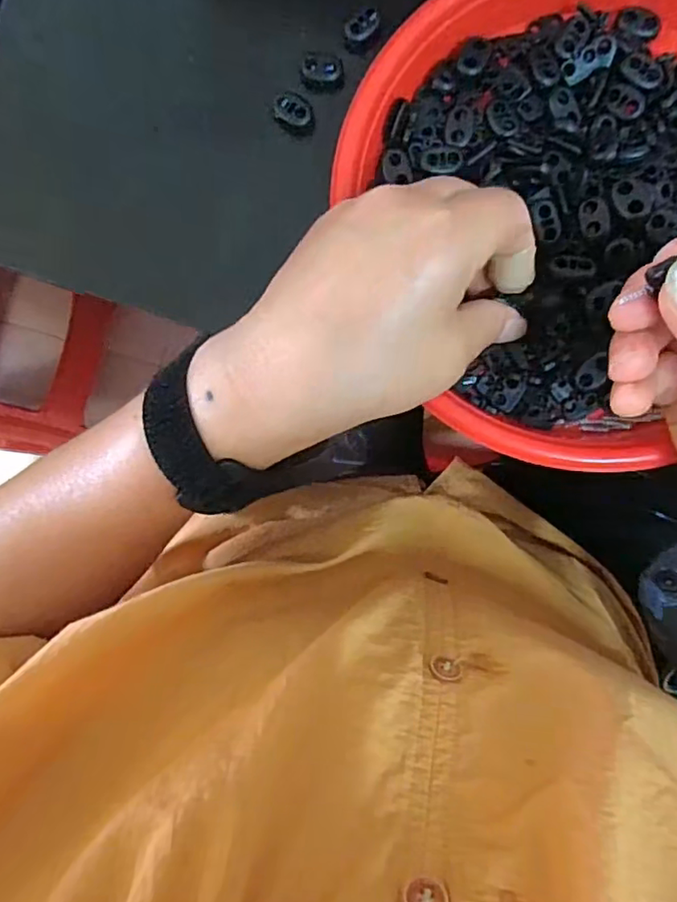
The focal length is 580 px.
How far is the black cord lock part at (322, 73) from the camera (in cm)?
30.1
